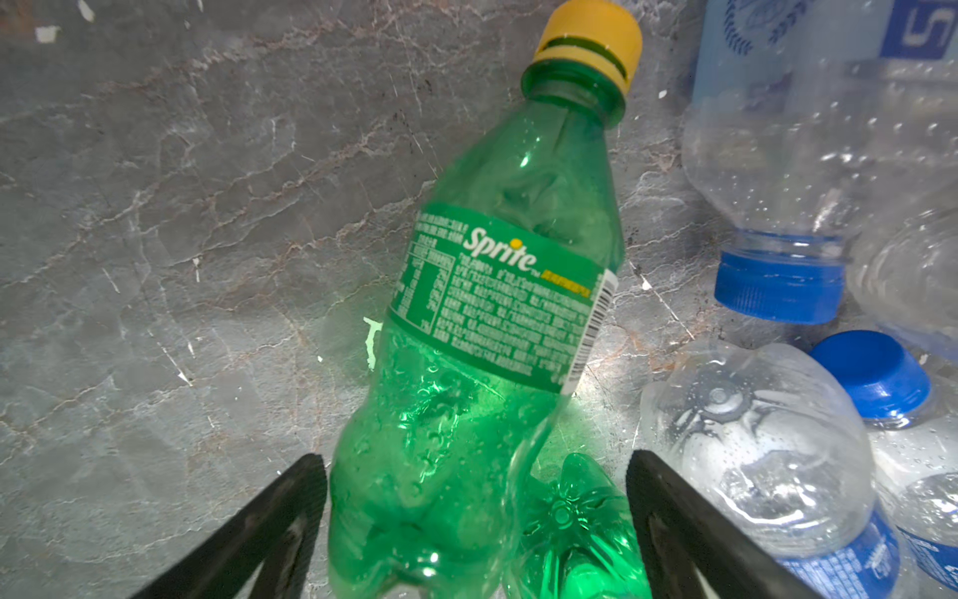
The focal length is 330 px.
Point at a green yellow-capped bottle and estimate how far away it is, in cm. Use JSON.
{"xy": [482, 322], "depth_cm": 7.5}
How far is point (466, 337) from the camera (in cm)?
7.5
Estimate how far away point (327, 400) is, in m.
0.14
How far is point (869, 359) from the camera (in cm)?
13.1
